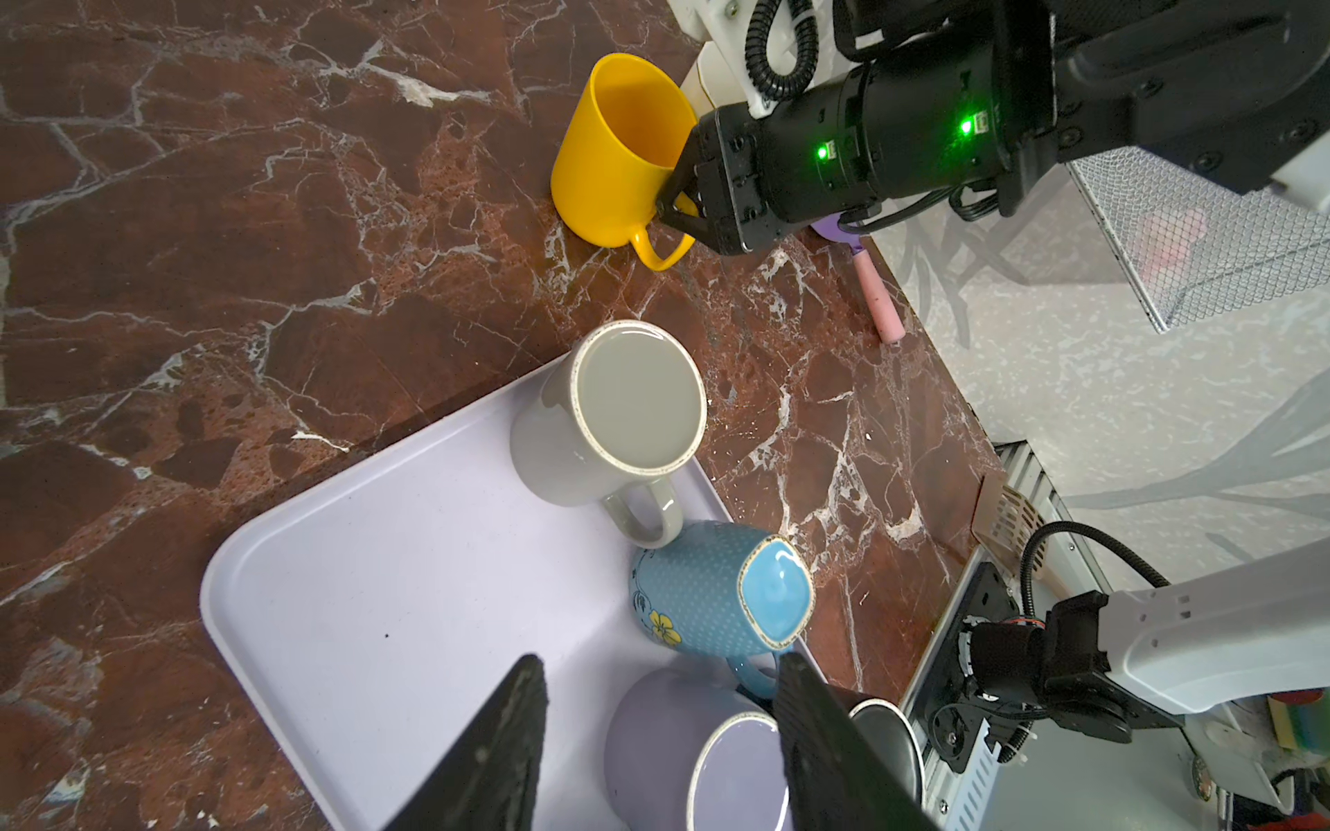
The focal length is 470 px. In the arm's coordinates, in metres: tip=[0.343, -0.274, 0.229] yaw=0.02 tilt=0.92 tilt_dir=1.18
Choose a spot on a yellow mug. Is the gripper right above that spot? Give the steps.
Yellow mug: pixel (634, 119)
Spot straight below the gripper: (485, 628)
Gap right in the picture ≈ 0.055 m
Gap up in the picture ≈ 0.327 m
Picture right, in the arm's axes = (cos(yaw), sin(yaw)) = (cos(0.02), sin(0.02)) = (1.000, 0.020)
Picture up, in the arm's axes = (-sin(yaw), cos(yaw)) = (-0.020, 1.000)
Move = gap right × picture right + gap up × picture up = 0.055 × (1.000, 0.020) + 0.327 × (-0.020, 1.000) = (0.048, 0.328) m
Goal = tip + move = (0.343, -0.274) + (0.048, 0.328) = (0.391, 0.054) m
Distance to move = √(0.048² + 0.328²) = 0.331 m
Lined up (within 0.02 m)? 0.331 ≥ 0.02, so no
